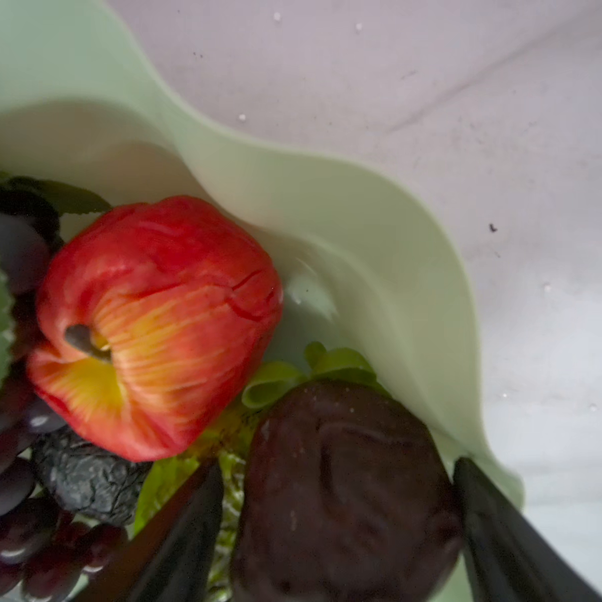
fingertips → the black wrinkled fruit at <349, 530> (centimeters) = 2
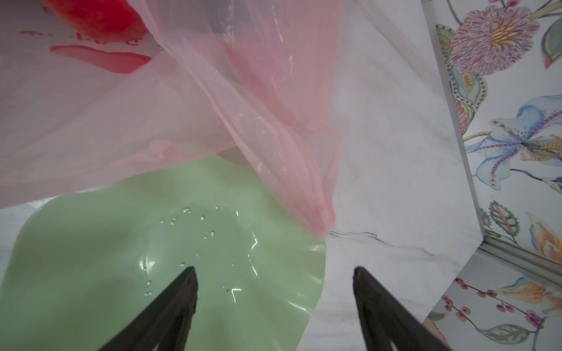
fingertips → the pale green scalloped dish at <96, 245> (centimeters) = 15
